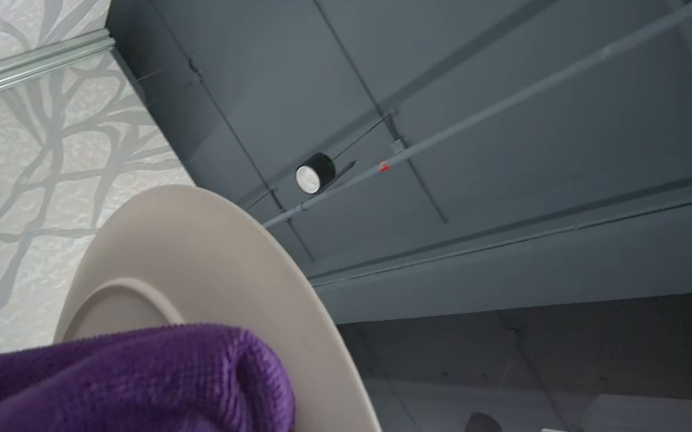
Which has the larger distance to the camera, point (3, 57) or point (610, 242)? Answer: point (610, 242)
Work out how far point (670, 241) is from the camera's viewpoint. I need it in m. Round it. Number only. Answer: 1.9
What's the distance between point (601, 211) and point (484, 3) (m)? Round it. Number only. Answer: 1.1
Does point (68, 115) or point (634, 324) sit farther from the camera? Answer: point (634, 324)
